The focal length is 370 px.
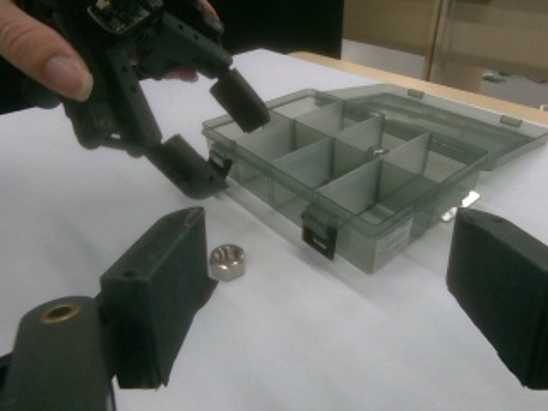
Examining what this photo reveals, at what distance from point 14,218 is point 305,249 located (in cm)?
23.0

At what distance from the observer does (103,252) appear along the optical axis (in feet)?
0.857

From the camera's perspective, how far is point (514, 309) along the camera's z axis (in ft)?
0.236

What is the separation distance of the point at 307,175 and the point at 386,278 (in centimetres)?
10.5

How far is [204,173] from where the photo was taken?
0.195 m

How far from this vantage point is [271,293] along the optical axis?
0.222 metres

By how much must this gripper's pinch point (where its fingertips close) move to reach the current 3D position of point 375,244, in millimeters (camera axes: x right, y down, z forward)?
(42, 13, 95)

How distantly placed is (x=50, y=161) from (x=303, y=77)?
33.7 cm

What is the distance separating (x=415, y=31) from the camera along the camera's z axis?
1.662 meters

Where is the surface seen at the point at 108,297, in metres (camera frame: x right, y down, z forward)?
(-0.029, 0.016, 0.068)

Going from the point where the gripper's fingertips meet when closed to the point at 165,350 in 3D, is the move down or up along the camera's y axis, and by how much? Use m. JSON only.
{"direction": "down", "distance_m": 0.020}

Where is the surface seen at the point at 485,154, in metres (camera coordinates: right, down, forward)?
(0.153, -0.037, 0.260)

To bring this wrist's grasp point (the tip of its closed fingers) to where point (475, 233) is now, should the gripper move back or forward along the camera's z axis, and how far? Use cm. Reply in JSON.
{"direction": "back", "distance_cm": 2.7}

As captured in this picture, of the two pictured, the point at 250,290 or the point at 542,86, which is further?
the point at 542,86

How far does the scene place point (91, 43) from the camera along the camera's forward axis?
0.564 feet

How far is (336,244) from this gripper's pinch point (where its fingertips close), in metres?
0.125

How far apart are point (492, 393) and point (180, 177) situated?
183 millimetres

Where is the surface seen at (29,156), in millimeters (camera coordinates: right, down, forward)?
(-241, -48, 380)

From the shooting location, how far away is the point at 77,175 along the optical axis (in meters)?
0.348

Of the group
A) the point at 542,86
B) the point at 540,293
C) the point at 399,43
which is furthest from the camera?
the point at 542,86

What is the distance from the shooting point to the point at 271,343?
195 mm

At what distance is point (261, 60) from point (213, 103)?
185mm

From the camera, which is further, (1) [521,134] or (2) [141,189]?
(1) [521,134]

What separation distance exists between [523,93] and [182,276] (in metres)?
2.527

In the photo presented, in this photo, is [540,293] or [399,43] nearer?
[540,293]

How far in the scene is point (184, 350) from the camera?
19.7 centimetres

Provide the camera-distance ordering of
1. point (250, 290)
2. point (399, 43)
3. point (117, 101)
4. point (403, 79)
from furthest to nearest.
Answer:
point (399, 43), point (403, 79), point (250, 290), point (117, 101)
